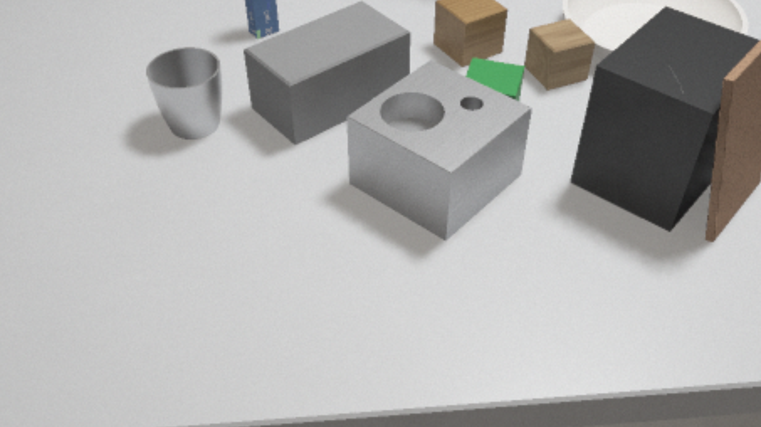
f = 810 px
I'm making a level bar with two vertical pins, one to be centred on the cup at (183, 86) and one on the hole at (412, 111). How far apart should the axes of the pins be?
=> 16 cm
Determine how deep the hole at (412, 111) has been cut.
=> 2 cm
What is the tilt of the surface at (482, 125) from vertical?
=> 90°
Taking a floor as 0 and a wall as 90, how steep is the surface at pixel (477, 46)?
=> 90°
